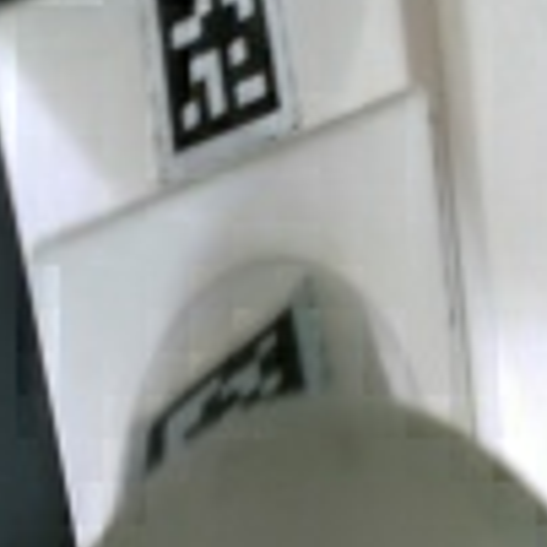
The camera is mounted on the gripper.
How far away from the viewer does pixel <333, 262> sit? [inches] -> approximately 4.9 inches
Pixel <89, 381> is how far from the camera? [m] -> approximately 0.125 metres
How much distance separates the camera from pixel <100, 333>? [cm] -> approximately 12.4 centimetres
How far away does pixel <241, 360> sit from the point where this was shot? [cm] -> approximately 10.9 centimetres
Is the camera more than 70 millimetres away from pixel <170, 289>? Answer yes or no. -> yes
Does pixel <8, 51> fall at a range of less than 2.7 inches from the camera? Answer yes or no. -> no
